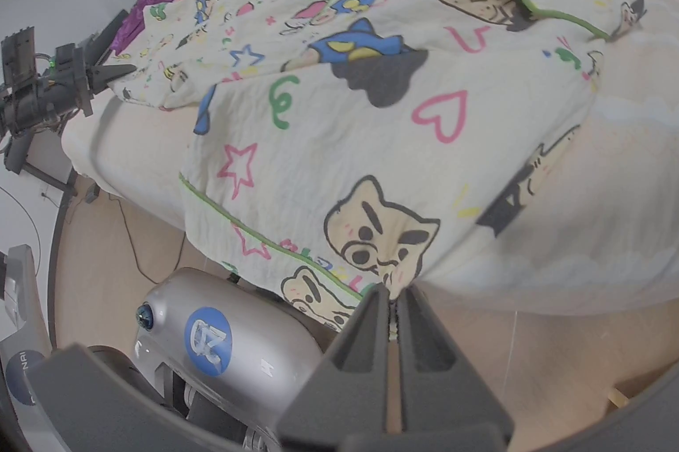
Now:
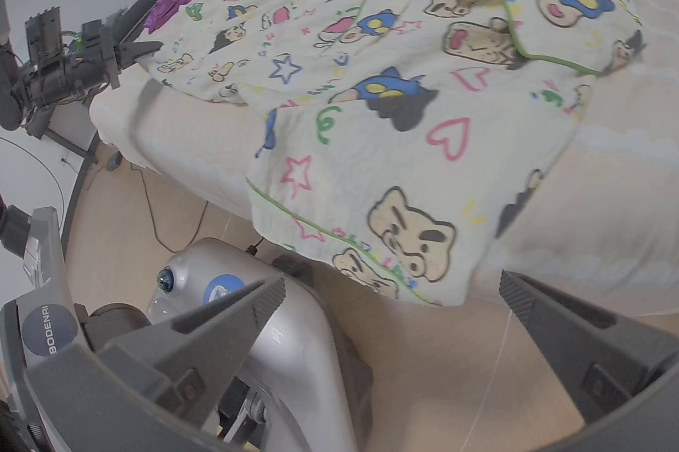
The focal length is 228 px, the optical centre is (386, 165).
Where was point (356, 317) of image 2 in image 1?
hidden
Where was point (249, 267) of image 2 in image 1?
[230, 297]
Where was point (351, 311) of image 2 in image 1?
hidden
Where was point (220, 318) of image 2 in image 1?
on the gripper
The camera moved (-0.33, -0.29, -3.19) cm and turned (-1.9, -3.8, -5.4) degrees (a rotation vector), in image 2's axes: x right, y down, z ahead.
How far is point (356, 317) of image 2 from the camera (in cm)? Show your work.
Same point in image 1: hidden, so can't triangulate
Depth by eye: about 44.7 cm
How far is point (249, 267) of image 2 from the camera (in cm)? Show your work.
Same point in image 1: (230, 297)
Lens distortion: too large to triangulate
Depth by eye: about 30.5 cm
